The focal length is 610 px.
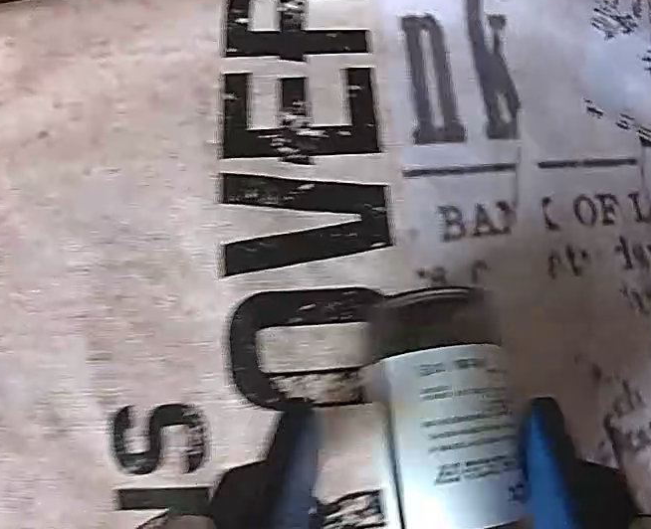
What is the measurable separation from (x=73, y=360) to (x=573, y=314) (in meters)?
0.121

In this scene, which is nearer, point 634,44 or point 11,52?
point 11,52

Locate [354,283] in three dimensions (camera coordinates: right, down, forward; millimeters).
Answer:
(7, 4, 142)

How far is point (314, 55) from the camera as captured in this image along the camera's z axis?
6.25 inches

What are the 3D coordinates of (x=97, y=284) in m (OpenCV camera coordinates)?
(-0.055, 0.005, 0.140)

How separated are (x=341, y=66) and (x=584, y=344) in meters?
0.096

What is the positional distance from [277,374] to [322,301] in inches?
0.77

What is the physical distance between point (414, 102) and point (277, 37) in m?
0.042

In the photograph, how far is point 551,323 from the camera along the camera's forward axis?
13.9 cm

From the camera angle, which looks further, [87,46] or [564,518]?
[87,46]

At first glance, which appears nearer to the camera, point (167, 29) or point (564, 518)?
point (564, 518)

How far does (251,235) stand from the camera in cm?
14.5

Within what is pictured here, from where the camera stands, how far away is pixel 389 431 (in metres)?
0.114

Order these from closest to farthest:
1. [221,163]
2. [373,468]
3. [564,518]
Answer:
[564,518] → [373,468] → [221,163]

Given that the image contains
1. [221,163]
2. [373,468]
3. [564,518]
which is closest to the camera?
[564,518]

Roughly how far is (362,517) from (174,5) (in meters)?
0.136

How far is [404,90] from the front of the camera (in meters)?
0.157

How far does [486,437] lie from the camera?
10.8 centimetres

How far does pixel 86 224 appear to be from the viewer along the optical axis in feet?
0.474

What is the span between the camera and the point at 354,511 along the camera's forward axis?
12.6 centimetres

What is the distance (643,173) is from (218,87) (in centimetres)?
11.8

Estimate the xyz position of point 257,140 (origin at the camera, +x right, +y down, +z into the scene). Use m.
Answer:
(-0.018, -0.031, 0.152)

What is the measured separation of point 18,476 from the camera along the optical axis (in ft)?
0.415
